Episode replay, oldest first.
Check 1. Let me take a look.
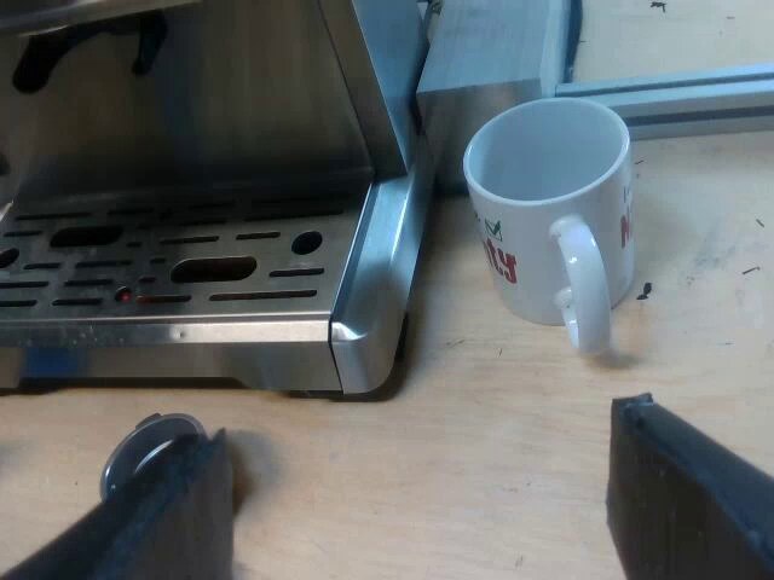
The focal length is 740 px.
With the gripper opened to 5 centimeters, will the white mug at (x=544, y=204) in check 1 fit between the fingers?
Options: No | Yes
No
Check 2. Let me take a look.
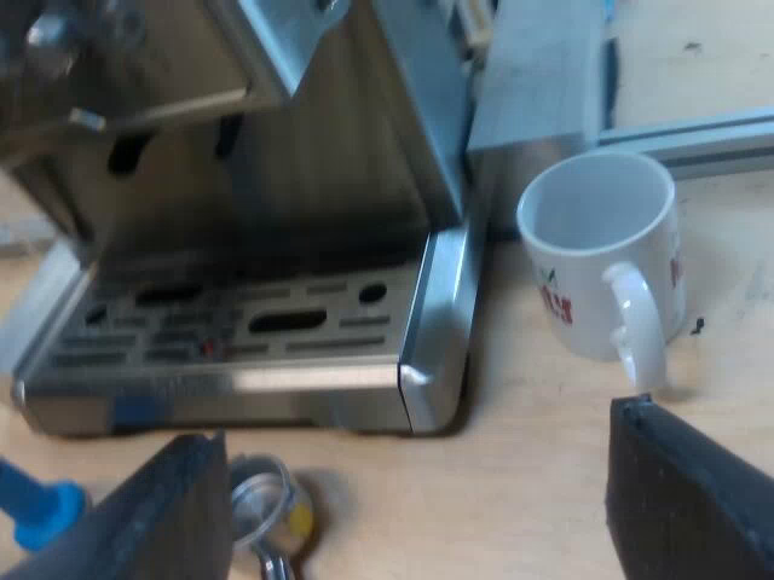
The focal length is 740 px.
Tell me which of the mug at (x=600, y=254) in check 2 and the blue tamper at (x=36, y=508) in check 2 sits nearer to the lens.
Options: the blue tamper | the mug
the mug
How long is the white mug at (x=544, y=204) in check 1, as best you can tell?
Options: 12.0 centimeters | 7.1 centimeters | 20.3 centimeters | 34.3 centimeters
12.0 centimeters
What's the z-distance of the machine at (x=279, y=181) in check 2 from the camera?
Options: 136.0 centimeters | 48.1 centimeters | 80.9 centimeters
48.1 centimeters
